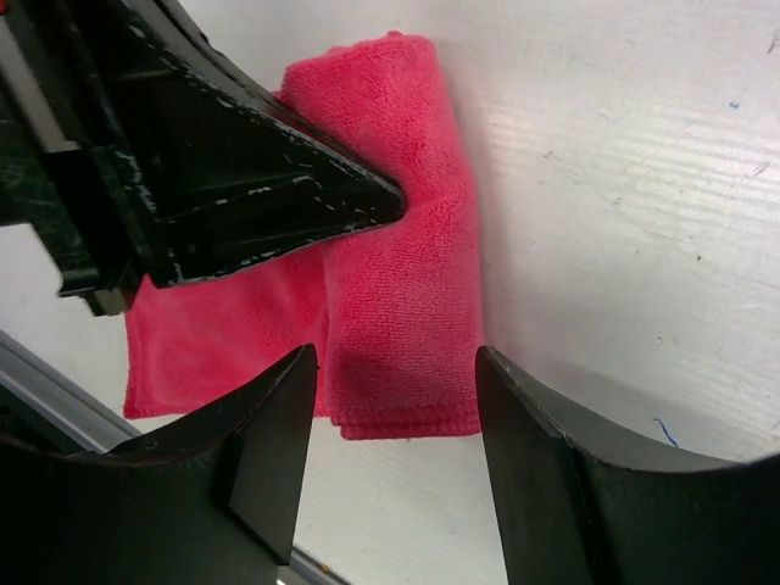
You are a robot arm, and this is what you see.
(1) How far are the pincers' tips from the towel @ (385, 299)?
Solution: about 2.6 cm
